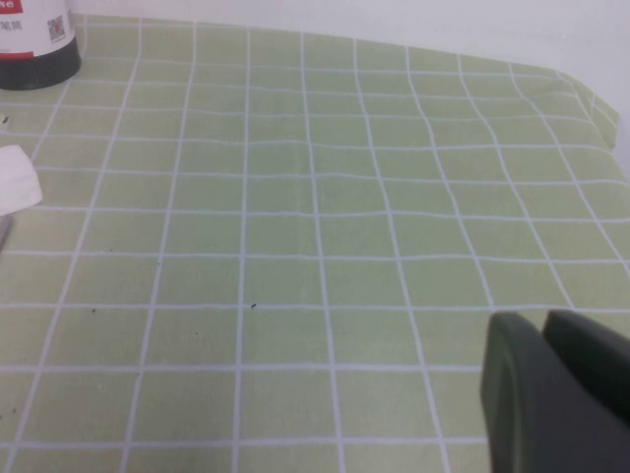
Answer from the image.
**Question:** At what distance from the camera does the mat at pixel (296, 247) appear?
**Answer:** roughly 29.8 centimetres

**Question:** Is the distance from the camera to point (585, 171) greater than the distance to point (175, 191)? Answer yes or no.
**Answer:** yes

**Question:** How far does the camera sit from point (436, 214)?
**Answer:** roughly 32.9 centimetres

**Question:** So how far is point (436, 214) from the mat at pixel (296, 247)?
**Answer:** roughly 8.5 centimetres

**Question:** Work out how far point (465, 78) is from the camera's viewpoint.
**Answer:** roughly 44.9 centimetres

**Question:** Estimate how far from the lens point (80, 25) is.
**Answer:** roughly 44.3 centimetres

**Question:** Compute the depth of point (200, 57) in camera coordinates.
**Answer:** roughly 43.3 centimetres

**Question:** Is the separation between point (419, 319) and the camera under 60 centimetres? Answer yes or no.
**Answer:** yes

